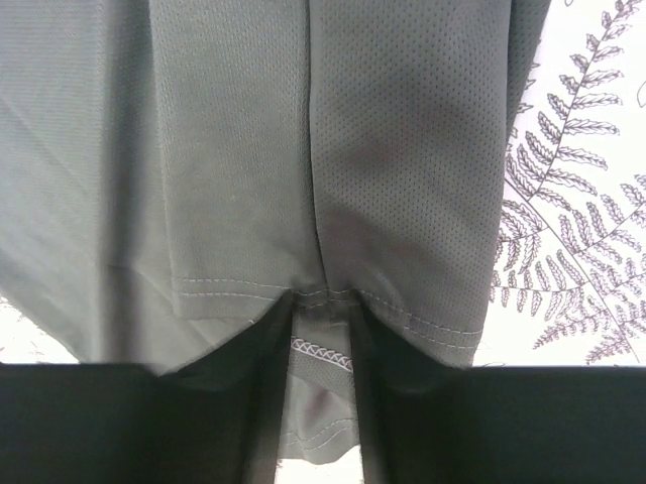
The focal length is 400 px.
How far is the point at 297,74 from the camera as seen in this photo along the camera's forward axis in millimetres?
110

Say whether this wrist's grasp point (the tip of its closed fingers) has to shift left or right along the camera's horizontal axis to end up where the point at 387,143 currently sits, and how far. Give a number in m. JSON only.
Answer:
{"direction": "right", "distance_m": 0.019}

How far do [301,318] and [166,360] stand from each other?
0.103 meters

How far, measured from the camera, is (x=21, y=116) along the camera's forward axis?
154 millimetres

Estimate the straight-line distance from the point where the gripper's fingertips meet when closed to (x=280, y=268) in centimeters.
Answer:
1.9

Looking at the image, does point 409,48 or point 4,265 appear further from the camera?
point 4,265

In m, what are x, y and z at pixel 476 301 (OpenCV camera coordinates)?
(0.049, 0.018, 0.127)

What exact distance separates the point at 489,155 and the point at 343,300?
0.219 ft

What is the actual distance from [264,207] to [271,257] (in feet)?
0.064

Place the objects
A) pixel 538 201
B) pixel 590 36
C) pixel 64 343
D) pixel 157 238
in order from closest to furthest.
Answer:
pixel 590 36
pixel 538 201
pixel 157 238
pixel 64 343

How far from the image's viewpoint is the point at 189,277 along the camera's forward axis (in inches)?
6.09

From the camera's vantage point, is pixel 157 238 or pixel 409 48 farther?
pixel 157 238

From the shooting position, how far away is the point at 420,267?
0.406ft

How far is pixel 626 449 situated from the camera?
0.029m

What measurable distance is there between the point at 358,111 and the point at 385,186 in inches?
0.87

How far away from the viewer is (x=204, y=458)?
0.160 ft

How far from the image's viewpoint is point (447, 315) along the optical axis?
130 millimetres

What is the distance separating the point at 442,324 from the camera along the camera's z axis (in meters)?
0.132

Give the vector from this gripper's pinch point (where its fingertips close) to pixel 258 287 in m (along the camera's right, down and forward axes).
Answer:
(-0.023, -0.003, 0.002)

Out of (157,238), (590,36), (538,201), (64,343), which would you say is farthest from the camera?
(64,343)

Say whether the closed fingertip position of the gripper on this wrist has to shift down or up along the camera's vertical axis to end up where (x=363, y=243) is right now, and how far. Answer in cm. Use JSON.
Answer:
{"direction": "up", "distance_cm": 2.0}

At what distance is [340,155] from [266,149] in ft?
0.083

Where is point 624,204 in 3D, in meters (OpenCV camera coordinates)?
(0.088, -0.012, 0.114)

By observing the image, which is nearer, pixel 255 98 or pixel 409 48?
pixel 409 48

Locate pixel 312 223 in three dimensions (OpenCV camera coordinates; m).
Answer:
(-0.004, -0.008, 0.130)

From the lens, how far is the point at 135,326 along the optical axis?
200 mm

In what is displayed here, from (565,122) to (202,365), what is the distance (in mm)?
111
